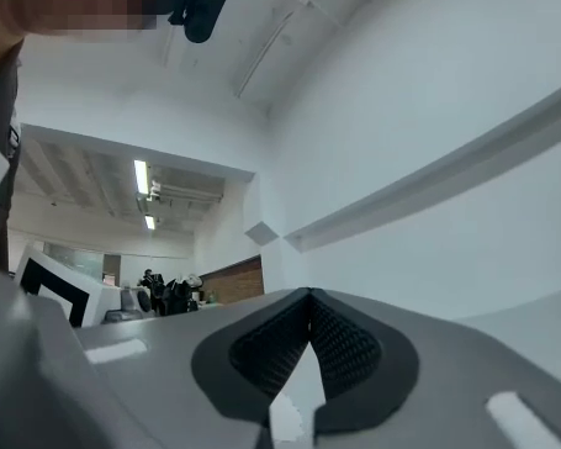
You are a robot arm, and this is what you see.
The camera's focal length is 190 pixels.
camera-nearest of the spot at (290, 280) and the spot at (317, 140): the spot at (317, 140)
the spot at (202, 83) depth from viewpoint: 1.73 m
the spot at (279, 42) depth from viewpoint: 1.32 m
